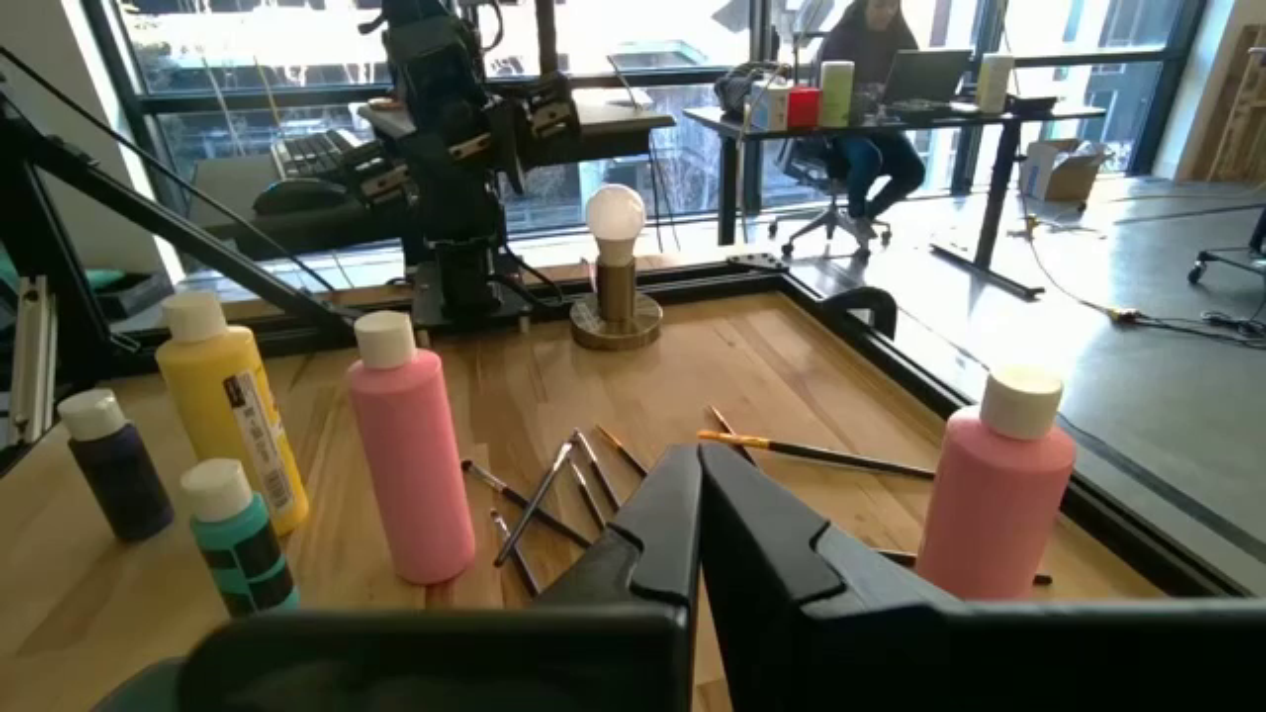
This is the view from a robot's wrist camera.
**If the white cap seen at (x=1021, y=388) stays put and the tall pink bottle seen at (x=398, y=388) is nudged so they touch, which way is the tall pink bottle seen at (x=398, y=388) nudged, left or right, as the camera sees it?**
Right

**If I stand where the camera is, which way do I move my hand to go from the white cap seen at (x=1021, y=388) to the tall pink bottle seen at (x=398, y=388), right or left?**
Left

